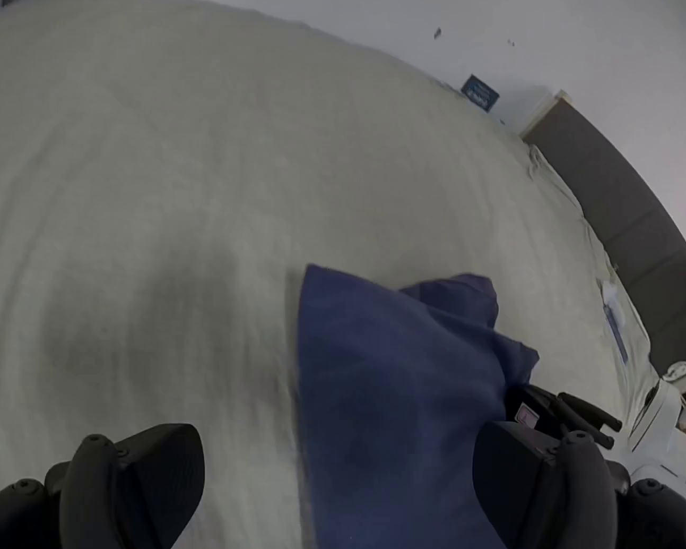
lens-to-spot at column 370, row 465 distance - 0.16 m
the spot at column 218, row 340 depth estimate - 0.16 m
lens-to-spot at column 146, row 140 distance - 0.20 m
